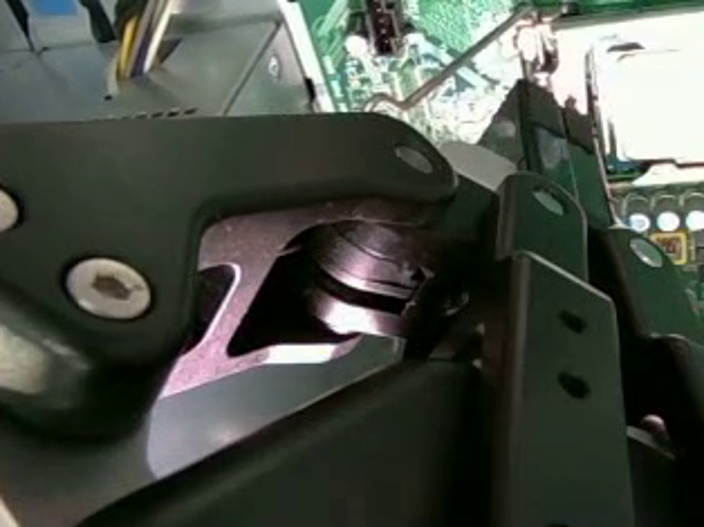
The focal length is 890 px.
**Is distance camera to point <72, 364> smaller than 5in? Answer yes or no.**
Yes.

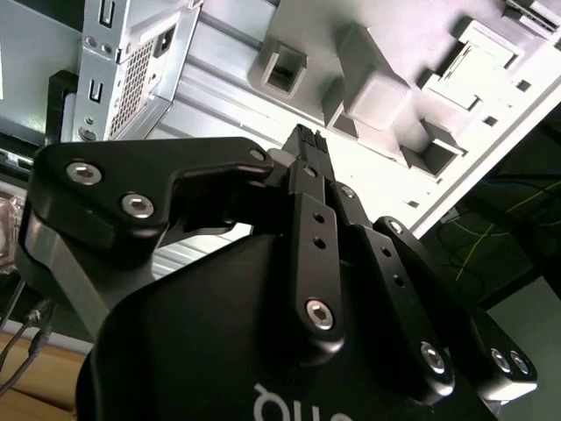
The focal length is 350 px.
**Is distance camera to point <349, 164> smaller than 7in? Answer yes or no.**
No.

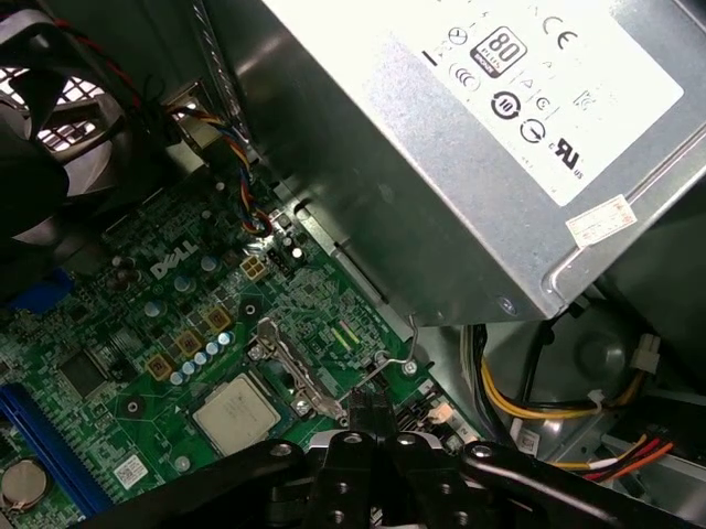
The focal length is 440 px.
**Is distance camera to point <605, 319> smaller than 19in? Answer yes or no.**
Yes.

